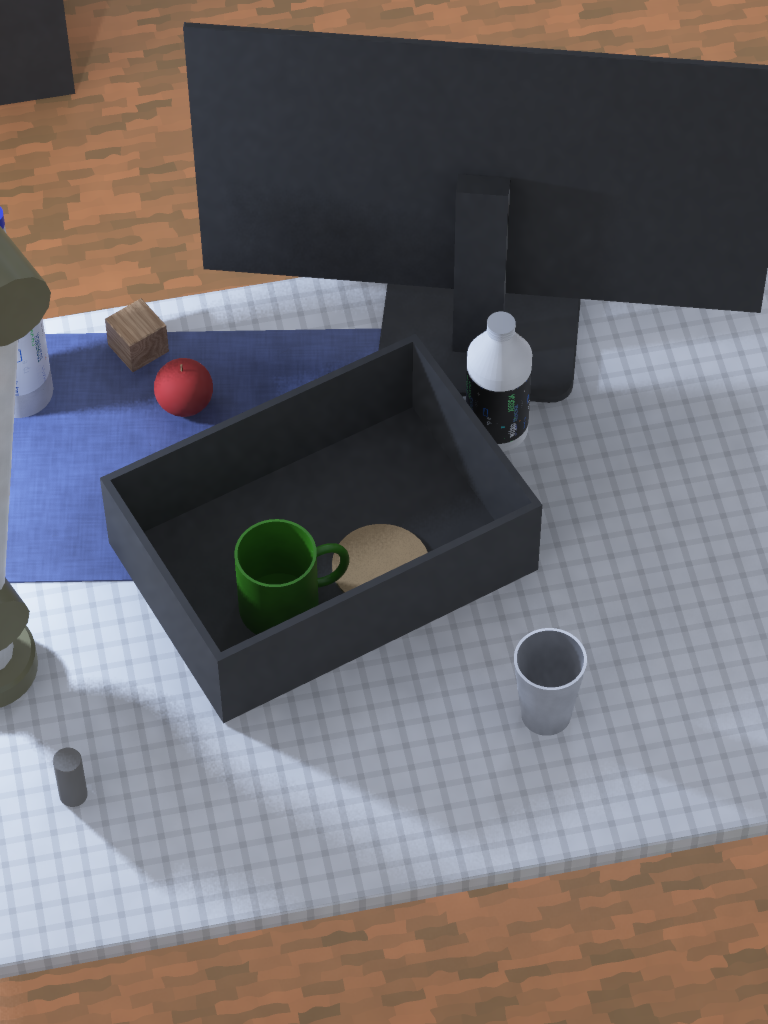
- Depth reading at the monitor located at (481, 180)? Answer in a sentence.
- The z-distance from the camera to the monitor located at (481, 180) is 3.1 meters.
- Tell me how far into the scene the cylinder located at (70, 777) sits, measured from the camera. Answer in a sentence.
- The cylinder located at (70, 777) sits 3.0 meters from the camera.
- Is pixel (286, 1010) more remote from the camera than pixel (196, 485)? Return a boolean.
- True
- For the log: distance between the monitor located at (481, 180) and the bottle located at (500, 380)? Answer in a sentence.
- The Euclidean distance from the monitor located at (481, 180) to the bottle located at (500, 380) measures 0.2 meters.
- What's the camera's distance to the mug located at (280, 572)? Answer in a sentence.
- From the viewpoint of this photo, the mug located at (280, 572) is 3.2 meters away.
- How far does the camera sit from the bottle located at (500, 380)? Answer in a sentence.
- As far as I can tell, the bottle located at (500, 380) is 3.2 meters from the camera.
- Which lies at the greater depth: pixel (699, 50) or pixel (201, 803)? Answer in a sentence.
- Of pixel (699, 50) and pixel (201, 803), the one with the larger depth is pixel (699, 50).
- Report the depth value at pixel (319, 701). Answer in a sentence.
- Looking through the camera, pixel (319, 701) is about 3.1 meters away.
